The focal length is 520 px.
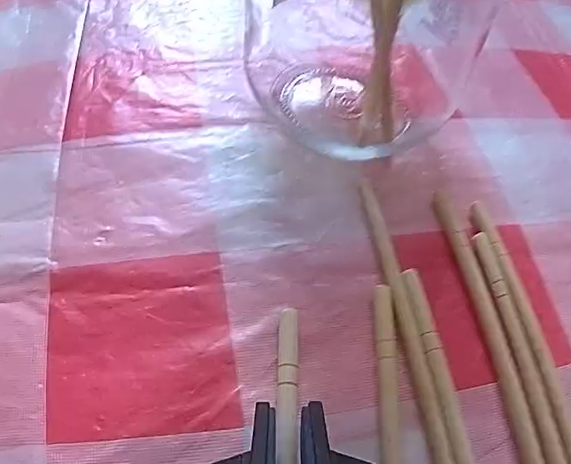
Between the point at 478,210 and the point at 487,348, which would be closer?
the point at 487,348

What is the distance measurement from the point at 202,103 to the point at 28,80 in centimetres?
8.1

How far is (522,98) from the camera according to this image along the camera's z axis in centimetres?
22.1

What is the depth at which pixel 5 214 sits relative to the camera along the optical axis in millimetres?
159

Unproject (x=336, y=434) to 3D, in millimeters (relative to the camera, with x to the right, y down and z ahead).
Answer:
(14, 53, 129)

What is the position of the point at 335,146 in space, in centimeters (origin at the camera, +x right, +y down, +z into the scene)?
(1.8, -3.1, 18.1)

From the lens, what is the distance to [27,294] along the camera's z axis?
143mm

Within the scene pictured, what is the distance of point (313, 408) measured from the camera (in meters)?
0.114

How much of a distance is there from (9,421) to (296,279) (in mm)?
94

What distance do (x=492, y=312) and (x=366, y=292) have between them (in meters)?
0.041

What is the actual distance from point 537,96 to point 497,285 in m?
0.120

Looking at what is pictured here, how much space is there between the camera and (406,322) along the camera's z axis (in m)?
0.149

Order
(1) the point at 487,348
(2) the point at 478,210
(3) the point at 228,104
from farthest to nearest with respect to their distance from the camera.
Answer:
1. (3) the point at 228,104
2. (2) the point at 478,210
3. (1) the point at 487,348

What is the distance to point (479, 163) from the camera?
19.2cm

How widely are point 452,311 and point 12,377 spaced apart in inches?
5.27

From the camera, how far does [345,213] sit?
0.171 m

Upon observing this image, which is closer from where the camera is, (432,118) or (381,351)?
(381,351)

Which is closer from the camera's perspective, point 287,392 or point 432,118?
point 287,392

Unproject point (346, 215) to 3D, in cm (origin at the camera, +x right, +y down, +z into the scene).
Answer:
(2.0, -0.6, 17.0)

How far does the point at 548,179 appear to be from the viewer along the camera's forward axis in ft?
0.629

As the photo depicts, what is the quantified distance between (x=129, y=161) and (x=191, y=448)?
10.2cm

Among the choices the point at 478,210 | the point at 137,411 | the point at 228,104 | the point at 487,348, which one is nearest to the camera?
the point at 137,411

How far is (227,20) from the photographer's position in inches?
9.14
